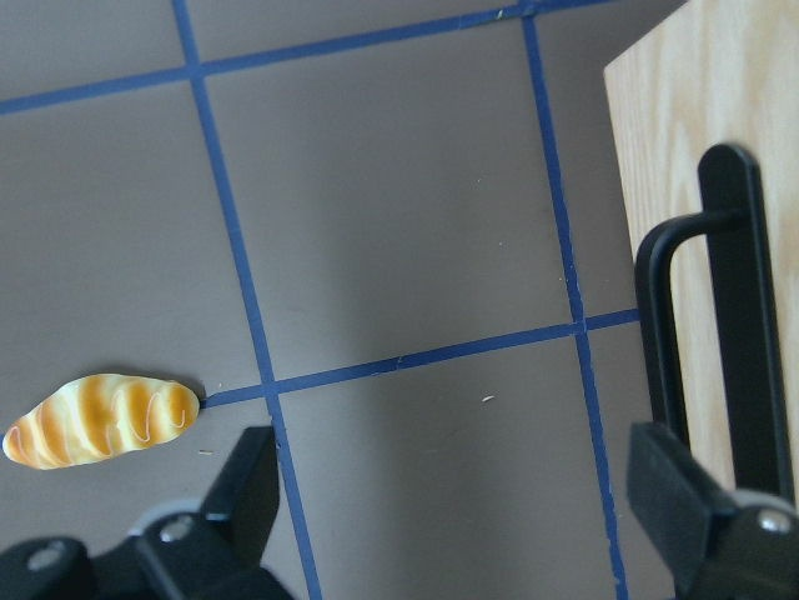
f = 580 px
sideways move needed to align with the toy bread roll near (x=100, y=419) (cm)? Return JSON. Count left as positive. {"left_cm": 22.7}
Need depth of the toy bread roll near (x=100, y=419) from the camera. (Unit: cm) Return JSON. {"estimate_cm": 39.6}
